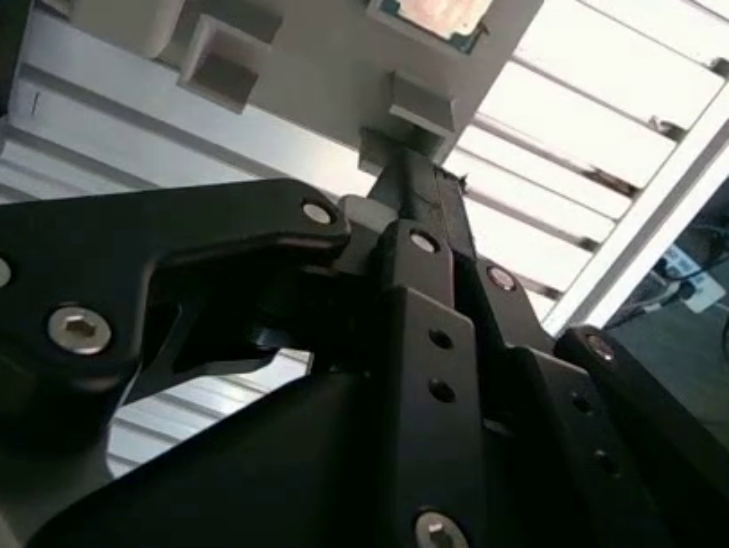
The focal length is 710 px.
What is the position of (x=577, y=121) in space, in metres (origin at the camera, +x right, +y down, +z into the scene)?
(0.112, -0.081, 0.370)

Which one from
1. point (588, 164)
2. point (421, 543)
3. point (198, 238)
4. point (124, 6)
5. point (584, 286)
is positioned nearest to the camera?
point (421, 543)

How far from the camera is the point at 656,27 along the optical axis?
340mm

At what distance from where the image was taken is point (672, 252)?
134.5 centimetres

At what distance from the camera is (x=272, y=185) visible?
112 mm

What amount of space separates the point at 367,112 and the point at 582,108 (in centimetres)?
11.3

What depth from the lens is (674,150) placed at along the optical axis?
1.241 ft

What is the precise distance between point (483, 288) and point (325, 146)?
0.910 feet

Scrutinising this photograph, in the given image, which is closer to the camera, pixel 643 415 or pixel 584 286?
pixel 643 415

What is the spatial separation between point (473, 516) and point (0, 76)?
1.185 ft

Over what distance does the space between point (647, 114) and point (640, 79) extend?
0.021 metres

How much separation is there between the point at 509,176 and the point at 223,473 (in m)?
0.342

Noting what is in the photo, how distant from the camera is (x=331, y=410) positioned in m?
0.085

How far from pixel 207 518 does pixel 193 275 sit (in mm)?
37

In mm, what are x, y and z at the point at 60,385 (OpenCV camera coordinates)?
(-28, 10, 66)

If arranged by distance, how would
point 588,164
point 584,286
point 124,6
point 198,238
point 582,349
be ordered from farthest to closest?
point 584,286 > point 588,164 > point 124,6 > point 582,349 > point 198,238

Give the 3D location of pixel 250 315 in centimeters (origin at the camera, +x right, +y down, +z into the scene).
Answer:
(-1.7, 0.6, 10.8)

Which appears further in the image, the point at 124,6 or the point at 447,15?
the point at 447,15

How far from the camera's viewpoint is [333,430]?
82 mm

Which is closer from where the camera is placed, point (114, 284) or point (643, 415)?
point (114, 284)

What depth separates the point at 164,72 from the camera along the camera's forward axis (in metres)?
0.364

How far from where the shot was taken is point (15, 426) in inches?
2.72

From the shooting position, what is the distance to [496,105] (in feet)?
1.199
